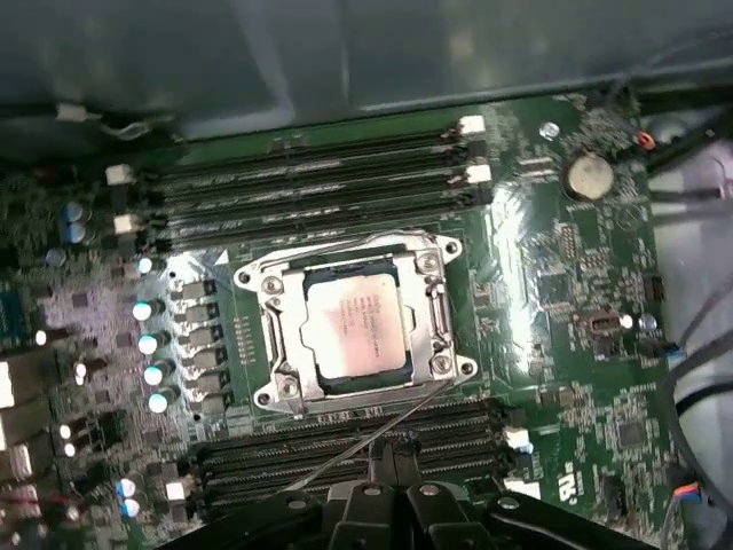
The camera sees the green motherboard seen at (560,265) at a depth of 212 millimetres.
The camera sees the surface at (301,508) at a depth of 96 millimetres.
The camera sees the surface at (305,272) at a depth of 204 millimetres.
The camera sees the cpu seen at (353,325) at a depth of 201 millimetres.
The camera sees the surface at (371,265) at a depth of 203 millimetres.
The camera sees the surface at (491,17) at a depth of 132 millimetres.
